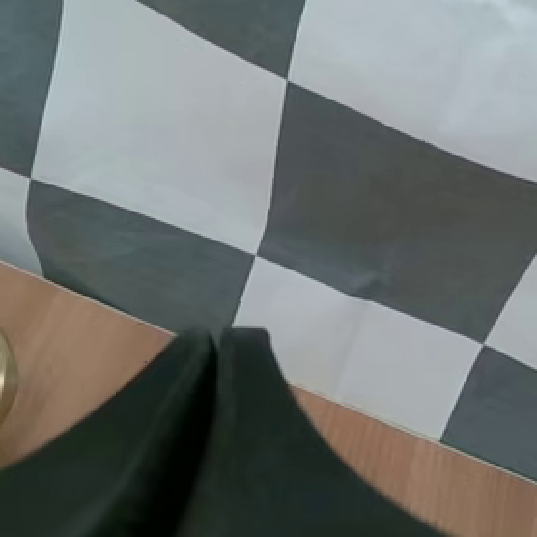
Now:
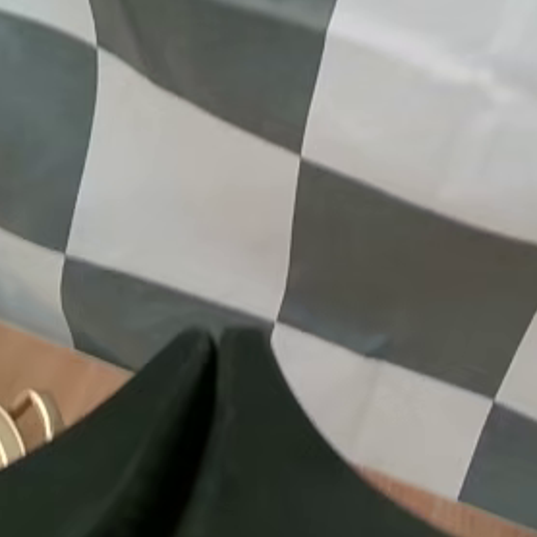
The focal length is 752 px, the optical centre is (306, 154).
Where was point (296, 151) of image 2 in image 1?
[282, 74]
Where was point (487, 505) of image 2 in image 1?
[471, 448]
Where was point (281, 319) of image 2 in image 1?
[261, 254]
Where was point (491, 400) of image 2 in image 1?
[480, 344]
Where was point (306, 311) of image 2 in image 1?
[288, 247]
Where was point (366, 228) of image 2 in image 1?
[356, 161]
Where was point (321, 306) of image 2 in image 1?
[305, 241]
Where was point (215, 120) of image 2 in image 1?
[193, 36]
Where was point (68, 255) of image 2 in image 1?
[34, 179]
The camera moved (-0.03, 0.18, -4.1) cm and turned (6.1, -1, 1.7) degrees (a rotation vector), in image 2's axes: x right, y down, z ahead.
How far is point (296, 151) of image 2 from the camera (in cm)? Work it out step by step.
Match in image 1: (282, 74)
Lens distortion: small
Without the rotation = (282, 74) rotated by (-6.1, 1, -1.7) degrees = (294, 155)
Shift in y = 155 - 151 = 4 px, too small to triangulate
Depth by eye ~ 42.7 cm
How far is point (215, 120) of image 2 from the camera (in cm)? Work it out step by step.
Match in image 1: (193, 36)
Lens distortion: small
Without the rotation = (193, 36) rotated by (-6.1, 1, -1.7) degrees = (205, 120)
Shift in x = 205 - 215 = -10 px
Pixels from centre = 205 - 306 = -101 px
Depth = (focal length * move right - pixels from centre * move ahead) / shift = (752 * (-0.03) - (-101) * (-4.1)) / (-10) = (-22.56 - 414.1) / (-10) = -436.66 / (-10) = 43.7 cm
